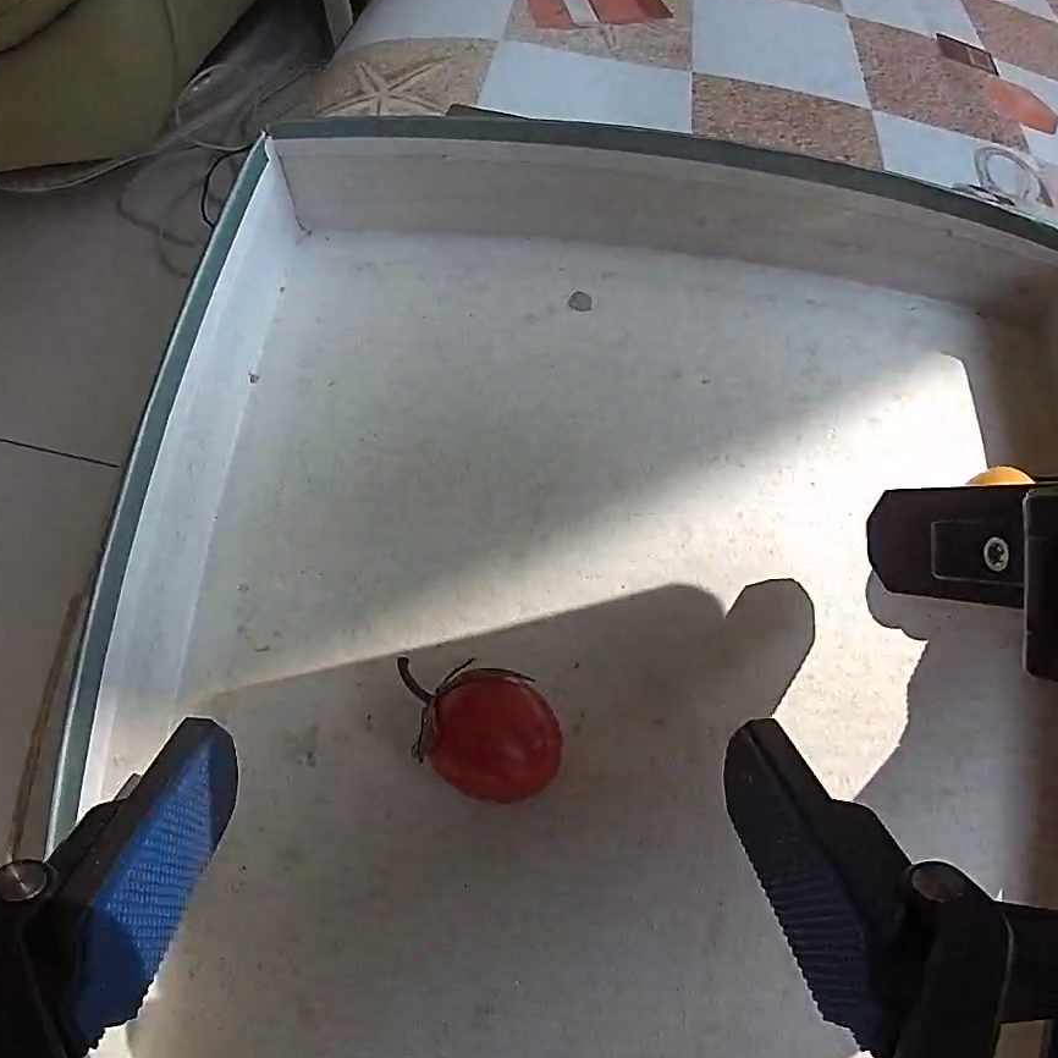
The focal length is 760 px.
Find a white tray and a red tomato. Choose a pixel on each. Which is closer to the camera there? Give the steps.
White tray: at (563, 404), depth ≈ 15.6 cm
Red tomato: at (488, 736), depth ≈ 11.5 cm
Compare the depths: 11.5 < 15.6
Closer: red tomato
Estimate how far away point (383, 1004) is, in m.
0.117
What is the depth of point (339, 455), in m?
0.156
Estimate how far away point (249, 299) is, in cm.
15.7
